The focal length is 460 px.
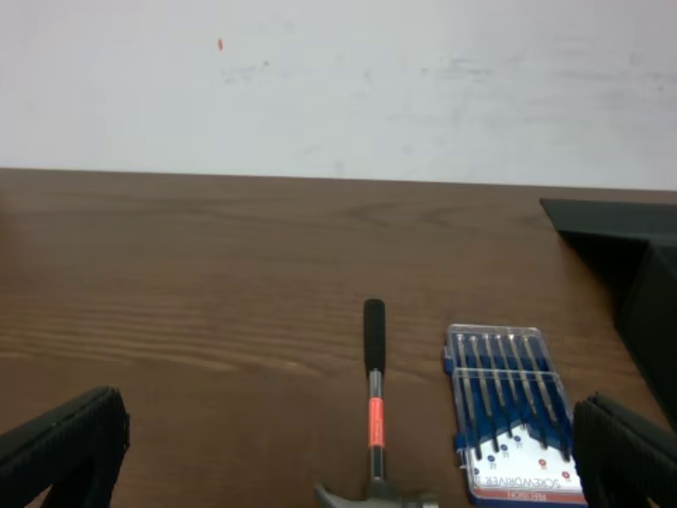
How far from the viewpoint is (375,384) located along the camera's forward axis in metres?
0.312

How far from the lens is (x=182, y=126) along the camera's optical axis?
0.601 metres

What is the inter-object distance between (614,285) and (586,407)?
0.378 metres

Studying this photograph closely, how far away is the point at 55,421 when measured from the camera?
0.076 m

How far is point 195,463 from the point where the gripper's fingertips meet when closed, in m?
0.214

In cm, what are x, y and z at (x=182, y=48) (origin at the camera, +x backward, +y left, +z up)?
(-55.0, 18.6, 24.5)

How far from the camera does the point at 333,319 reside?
37.8 cm

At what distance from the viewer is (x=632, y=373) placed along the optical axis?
32.0cm

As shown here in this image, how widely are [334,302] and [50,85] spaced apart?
0.488m

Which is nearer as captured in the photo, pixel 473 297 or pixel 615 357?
pixel 615 357

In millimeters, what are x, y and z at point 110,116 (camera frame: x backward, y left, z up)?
(-606, 298, 180)

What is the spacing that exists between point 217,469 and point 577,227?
0.430m

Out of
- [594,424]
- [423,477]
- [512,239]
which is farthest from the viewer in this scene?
[512,239]

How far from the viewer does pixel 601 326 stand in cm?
36.3

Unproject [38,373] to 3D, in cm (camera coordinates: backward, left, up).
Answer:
(-33.3, 21.5, -8.6)

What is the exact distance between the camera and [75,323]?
0.379 metres

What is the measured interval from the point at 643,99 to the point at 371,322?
0.434 metres

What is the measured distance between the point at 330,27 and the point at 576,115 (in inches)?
12.11

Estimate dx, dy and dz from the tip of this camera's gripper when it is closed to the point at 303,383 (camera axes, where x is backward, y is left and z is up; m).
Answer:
(-0.225, 0.026, -0.056)

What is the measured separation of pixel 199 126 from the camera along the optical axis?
59.8cm

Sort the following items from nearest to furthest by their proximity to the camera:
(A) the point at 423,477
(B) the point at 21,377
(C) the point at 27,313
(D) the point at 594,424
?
1. (D) the point at 594,424
2. (A) the point at 423,477
3. (B) the point at 21,377
4. (C) the point at 27,313

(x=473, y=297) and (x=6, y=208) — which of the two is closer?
(x=473, y=297)

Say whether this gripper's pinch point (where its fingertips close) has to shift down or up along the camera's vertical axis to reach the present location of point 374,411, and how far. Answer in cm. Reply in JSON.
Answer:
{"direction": "down", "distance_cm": 6.3}

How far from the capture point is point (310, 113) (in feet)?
1.877

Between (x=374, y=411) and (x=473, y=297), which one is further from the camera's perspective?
(x=473, y=297)

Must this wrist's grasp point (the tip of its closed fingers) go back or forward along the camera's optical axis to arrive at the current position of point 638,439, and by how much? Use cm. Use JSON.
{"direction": "back", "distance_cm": 2.2}

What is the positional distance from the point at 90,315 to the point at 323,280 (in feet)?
0.652
